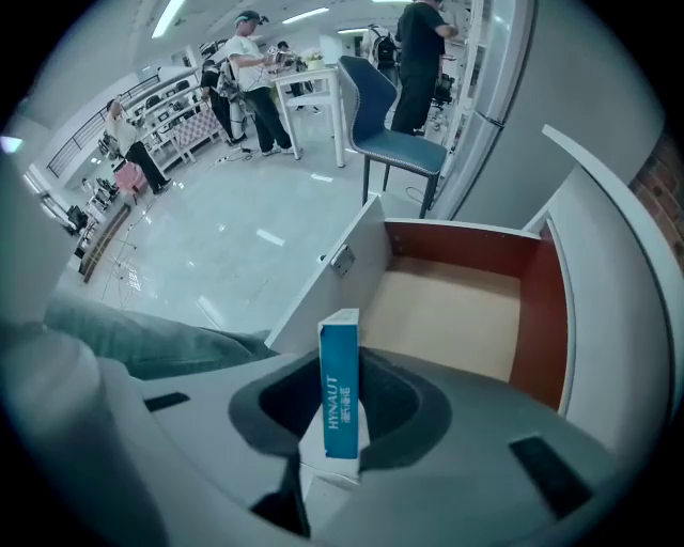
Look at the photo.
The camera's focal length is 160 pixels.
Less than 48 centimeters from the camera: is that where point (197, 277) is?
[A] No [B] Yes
A
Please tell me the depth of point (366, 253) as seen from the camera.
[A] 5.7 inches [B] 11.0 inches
B
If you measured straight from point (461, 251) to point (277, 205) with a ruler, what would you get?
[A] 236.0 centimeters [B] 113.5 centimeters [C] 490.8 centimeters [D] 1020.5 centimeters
B
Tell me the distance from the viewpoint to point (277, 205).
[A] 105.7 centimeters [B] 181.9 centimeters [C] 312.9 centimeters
A
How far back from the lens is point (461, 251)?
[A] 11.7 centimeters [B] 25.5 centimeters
B
